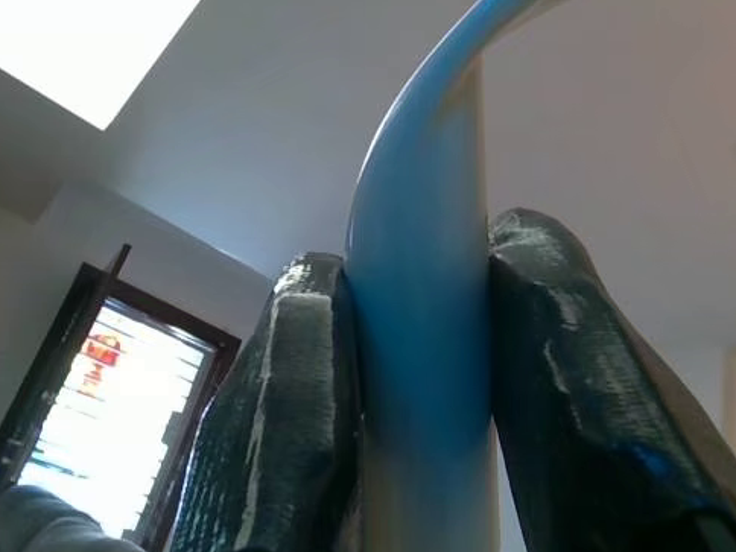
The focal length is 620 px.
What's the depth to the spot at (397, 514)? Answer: 9.2 cm
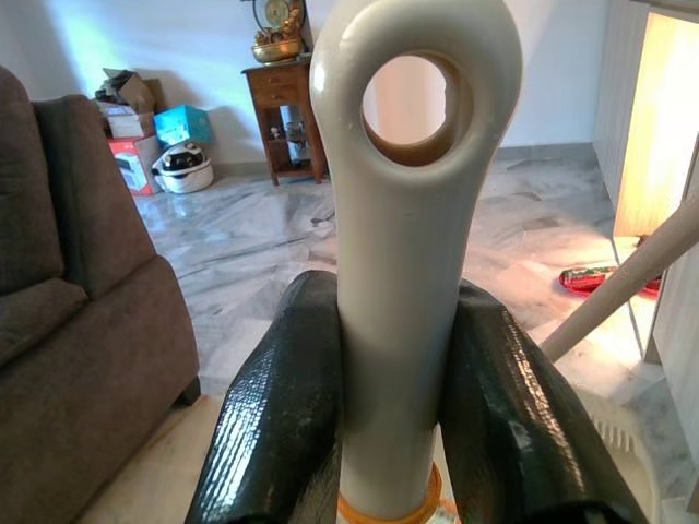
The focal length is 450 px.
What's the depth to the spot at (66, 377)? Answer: 81.8 cm
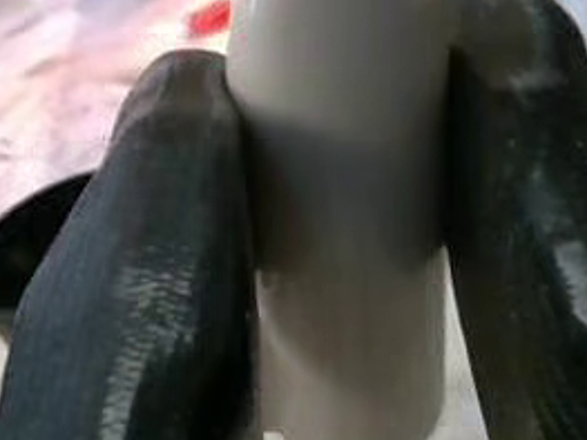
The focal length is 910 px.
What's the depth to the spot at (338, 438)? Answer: 10.8 cm
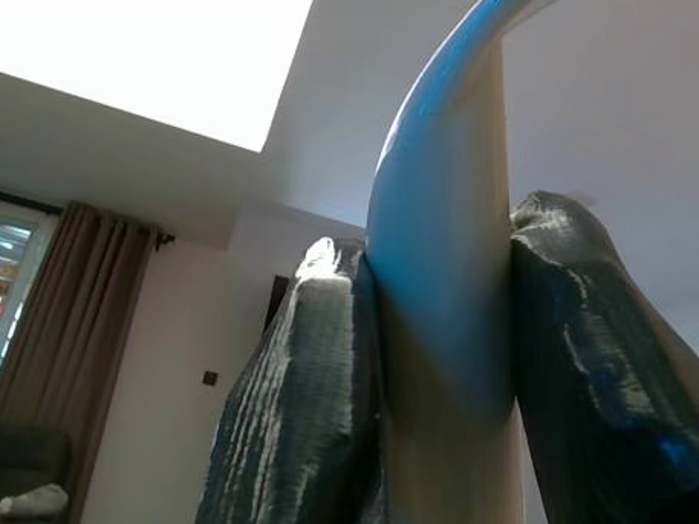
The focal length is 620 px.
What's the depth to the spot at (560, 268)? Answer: 6.7 cm
